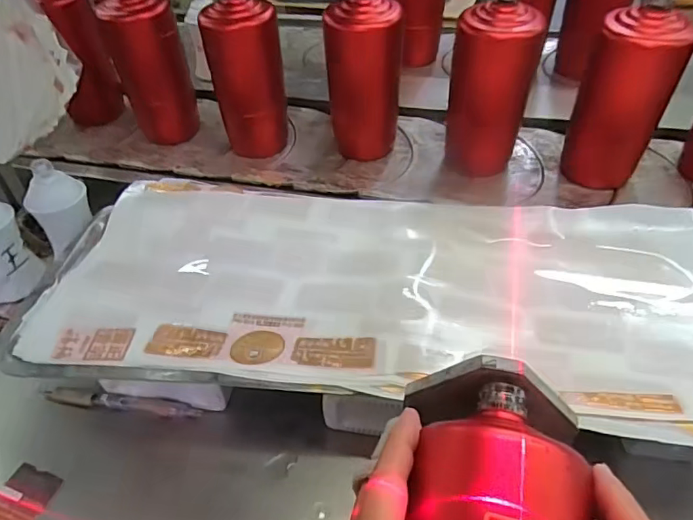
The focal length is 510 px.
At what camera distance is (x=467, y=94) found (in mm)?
528

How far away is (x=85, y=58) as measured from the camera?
0.65 meters

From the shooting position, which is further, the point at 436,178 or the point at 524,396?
the point at 436,178

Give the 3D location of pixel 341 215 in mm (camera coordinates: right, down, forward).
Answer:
(-5, -42, 478)

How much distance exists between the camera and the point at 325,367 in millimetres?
363

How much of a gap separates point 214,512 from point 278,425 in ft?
0.24

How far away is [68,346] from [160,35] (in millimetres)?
379

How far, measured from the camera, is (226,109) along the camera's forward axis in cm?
58.7

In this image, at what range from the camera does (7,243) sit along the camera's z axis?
475 mm

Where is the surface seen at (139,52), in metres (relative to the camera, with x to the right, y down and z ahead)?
(-0.240, -0.240, 0.576)

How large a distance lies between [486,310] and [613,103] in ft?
0.89

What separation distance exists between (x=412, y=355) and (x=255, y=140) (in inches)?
14.32

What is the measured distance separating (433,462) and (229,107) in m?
0.47

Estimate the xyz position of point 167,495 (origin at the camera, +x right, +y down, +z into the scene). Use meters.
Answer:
(-0.126, 0.165, 0.359)

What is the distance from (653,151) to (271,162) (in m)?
0.45

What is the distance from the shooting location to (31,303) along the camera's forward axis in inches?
16.53

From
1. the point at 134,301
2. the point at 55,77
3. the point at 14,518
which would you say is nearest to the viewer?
the point at 14,518

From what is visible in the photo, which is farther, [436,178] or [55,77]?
[436,178]

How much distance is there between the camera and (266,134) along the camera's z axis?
2.005ft

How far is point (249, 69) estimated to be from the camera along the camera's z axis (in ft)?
1.81

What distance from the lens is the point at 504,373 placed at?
276 millimetres

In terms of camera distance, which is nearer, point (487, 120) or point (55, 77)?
point (55, 77)

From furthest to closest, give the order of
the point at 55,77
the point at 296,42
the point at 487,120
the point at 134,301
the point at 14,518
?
1. the point at 296,42
2. the point at 487,120
3. the point at 55,77
4. the point at 134,301
5. the point at 14,518
